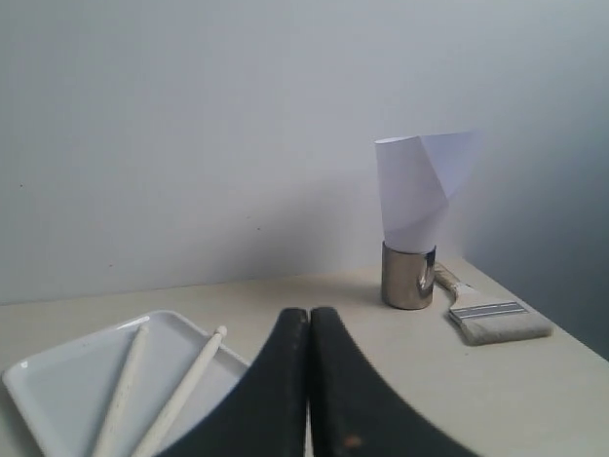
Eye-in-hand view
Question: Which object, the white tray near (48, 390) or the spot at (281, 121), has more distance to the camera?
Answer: the spot at (281, 121)

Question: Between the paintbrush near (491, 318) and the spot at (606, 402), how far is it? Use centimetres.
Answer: 14.7 centimetres

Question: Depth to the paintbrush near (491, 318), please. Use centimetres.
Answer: 58.4 centimetres

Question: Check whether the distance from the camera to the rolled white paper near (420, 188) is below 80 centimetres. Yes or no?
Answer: yes

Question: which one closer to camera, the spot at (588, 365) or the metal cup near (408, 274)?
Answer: the spot at (588, 365)

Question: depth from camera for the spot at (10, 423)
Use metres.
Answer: 0.447 metres

